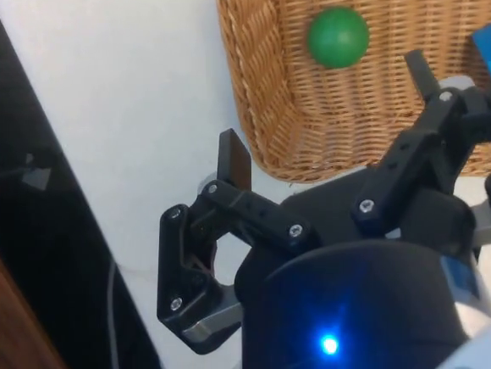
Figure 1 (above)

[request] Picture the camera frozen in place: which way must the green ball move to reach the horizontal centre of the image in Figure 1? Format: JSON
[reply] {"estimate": "left"}
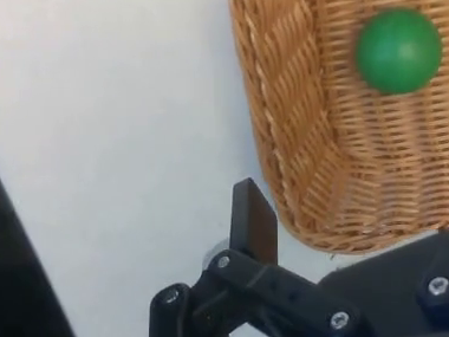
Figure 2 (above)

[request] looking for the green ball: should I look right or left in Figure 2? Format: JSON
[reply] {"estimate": "right"}
